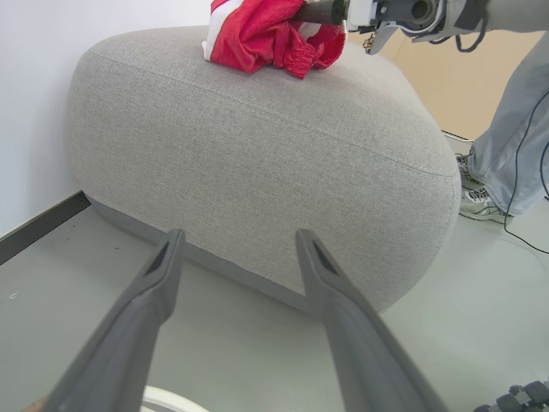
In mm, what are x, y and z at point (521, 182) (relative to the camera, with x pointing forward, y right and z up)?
(958, 799, 78)

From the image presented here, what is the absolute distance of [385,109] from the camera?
352 mm

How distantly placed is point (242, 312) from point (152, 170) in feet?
0.920

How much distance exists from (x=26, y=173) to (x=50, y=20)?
0.228 metres

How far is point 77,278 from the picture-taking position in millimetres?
429

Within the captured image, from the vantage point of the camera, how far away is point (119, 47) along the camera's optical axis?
33.3 centimetres

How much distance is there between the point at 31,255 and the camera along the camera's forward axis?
432 mm

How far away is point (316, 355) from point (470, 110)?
6.037 feet

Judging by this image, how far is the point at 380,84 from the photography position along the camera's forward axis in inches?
17.22

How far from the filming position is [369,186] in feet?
1.023

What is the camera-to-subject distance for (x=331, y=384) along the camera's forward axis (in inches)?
17.18

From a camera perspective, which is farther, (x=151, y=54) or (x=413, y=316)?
(x=413, y=316)

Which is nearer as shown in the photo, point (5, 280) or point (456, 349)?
point (5, 280)

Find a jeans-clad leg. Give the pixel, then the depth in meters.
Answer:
(503,165), 0.998 meters

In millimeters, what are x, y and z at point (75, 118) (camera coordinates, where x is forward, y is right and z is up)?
(354, -275, 121)

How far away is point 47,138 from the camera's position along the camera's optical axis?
1.321ft

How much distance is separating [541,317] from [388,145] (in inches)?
29.33

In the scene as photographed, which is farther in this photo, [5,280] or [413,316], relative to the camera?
[413,316]
